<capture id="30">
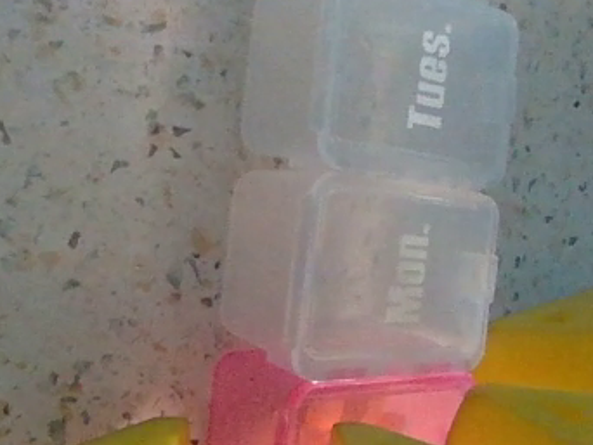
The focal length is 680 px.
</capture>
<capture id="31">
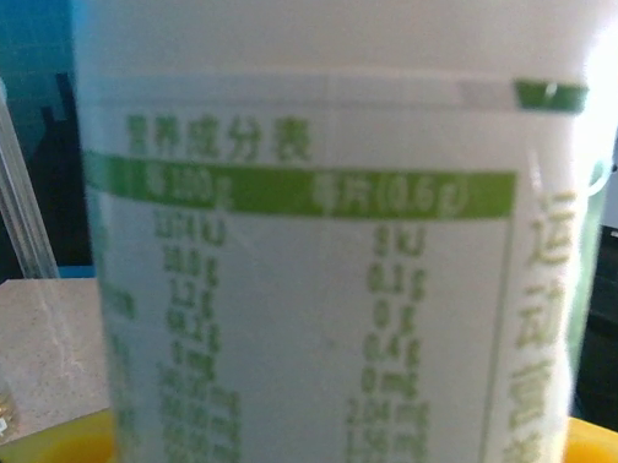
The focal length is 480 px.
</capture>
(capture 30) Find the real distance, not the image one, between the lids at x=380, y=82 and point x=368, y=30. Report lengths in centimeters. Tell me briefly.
Straight line: 0.7 cm.
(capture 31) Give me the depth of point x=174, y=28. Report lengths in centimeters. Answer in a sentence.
It's 4.2 cm away.
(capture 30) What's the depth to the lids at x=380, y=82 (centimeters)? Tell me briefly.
Approximately 9.4 cm.
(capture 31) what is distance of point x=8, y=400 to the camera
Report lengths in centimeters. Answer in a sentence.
The depth is 42.4 cm.
